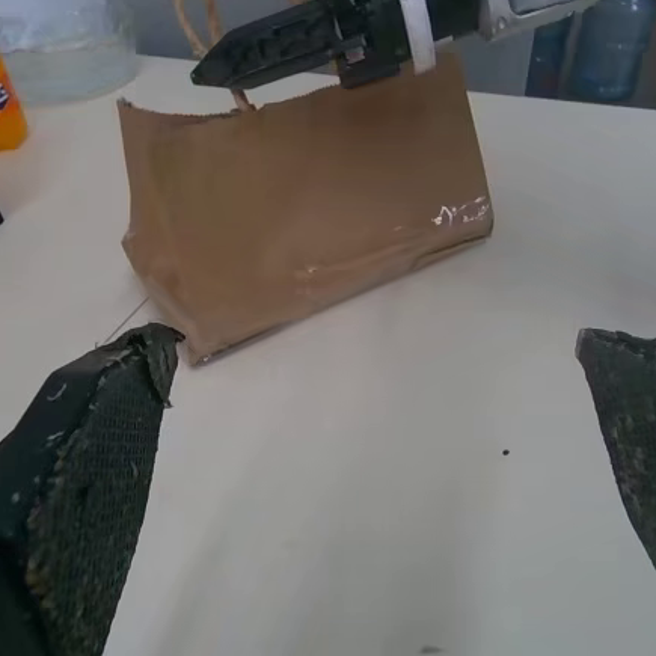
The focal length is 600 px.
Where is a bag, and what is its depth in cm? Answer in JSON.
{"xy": [276, 210], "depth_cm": 32.0}
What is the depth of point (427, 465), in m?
0.273
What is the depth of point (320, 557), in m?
0.244
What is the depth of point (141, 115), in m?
0.263
